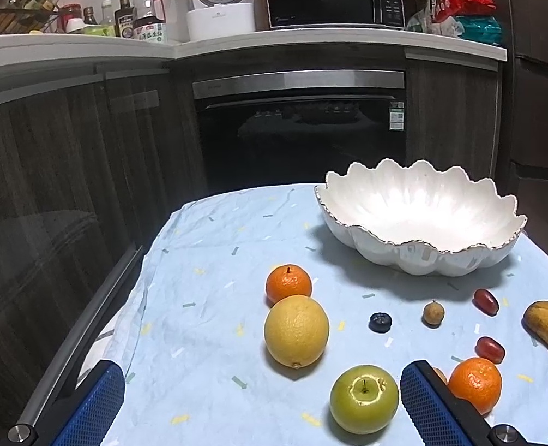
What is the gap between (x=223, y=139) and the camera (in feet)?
3.076

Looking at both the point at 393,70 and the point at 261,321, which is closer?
the point at 261,321

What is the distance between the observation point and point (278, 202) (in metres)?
0.576

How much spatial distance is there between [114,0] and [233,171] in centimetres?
72.0

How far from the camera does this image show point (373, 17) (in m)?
0.910

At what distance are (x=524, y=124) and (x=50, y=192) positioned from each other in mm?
1137

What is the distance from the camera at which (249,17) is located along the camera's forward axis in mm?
1012

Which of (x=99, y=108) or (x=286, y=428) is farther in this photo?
(x=99, y=108)

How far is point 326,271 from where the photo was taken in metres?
0.386

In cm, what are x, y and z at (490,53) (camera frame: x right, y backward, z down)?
(62.6, -73.8, -51.6)

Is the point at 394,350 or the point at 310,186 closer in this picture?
the point at 394,350

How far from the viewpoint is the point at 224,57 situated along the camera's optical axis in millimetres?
829

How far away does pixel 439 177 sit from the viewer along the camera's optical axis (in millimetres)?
506

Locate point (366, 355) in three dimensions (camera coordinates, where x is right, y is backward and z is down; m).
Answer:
(0.081, -0.263, 0.112)

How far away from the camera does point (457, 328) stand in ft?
0.909

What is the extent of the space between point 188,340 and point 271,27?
0.997m

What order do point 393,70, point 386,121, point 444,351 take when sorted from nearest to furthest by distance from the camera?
point 444,351 → point 393,70 → point 386,121

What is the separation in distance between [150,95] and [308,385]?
692 mm

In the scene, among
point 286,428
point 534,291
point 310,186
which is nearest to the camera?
point 286,428

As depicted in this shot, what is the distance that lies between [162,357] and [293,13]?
1.040 meters

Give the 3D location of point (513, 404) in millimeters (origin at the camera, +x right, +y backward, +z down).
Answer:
(194, -186, 135)

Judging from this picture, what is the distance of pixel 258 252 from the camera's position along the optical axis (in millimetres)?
431
